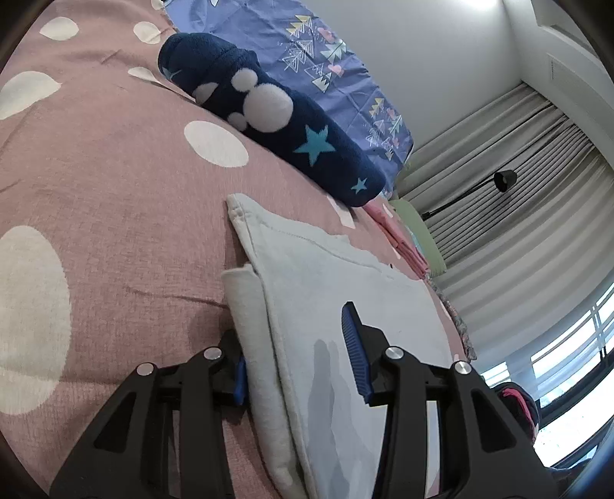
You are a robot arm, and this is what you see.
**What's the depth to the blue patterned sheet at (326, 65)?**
0.774 m.

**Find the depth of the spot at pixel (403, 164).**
1.324 m.

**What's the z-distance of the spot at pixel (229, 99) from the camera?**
0.227 m.

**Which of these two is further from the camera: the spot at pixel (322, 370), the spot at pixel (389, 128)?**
The spot at pixel (389, 128).

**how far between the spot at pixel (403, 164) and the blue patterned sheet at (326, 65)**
0.801 m.

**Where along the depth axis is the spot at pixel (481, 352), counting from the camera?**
0.989 m.

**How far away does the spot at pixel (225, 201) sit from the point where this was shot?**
0.147 m.

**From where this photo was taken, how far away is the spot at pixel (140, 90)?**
0.142 m.

